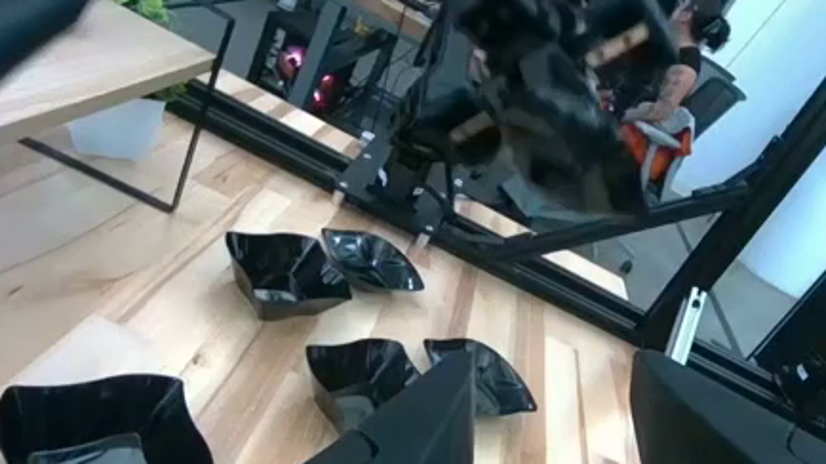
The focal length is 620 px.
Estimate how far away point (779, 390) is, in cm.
84.0
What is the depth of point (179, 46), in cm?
45.7
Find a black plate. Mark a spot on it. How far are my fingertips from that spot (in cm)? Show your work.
Where the fingertips would meet: at (557, 384), depth ≈ 11.0 cm
Black plate: at (292, 282), depth ≈ 52.8 cm
Ahead = object depth − fingertip depth = 52.8 − 11.0 = 41.8 cm
Right of the fingertips ≈ -18.8 cm
Down from the fingertips ≈ -1.4 cm
Distance = √(ahead² + right² + down²) = √(41.8² + (-18.8)² + (-1.4)²) = 45.9 cm
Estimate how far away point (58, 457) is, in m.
0.32
